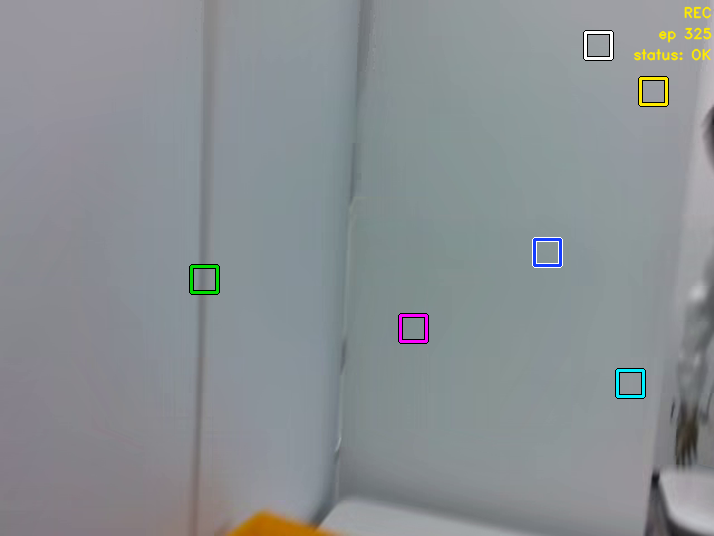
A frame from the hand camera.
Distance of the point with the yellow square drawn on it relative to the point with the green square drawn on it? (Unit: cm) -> 55.3
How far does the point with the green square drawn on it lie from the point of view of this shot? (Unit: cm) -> 53.7
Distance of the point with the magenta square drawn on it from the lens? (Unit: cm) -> 89.9
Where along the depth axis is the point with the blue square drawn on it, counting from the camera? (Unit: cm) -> 83.2
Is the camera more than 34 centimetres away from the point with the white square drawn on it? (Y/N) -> Y
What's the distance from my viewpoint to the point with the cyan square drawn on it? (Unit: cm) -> 81.6
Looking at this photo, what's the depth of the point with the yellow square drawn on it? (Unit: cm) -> 77.1
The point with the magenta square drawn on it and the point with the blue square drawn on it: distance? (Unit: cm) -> 19.7
